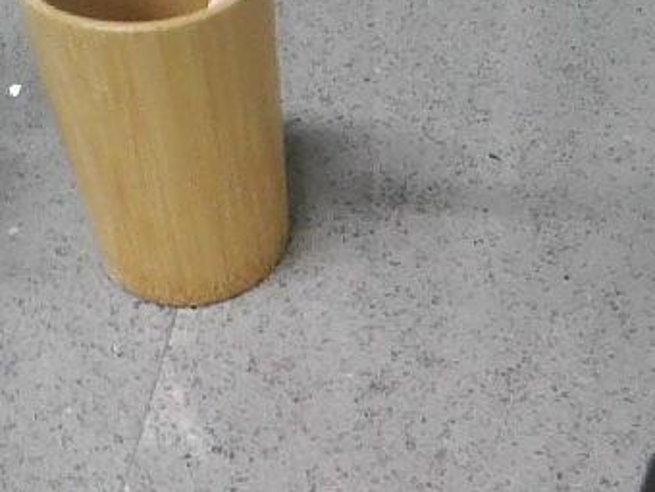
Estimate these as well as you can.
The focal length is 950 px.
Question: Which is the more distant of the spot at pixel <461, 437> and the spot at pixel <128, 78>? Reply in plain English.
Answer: The farther one is the spot at pixel <461, 437>.

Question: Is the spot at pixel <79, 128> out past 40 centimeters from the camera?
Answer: nope

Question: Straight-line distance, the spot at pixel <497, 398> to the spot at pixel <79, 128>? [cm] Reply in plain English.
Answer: Around 17.5 centimeters.

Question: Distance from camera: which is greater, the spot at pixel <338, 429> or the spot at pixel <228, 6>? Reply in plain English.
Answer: My answer is the spot at pixel <338, 429>.

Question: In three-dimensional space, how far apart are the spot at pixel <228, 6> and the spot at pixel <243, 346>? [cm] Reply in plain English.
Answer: My estimate is 13.5 centimeters.

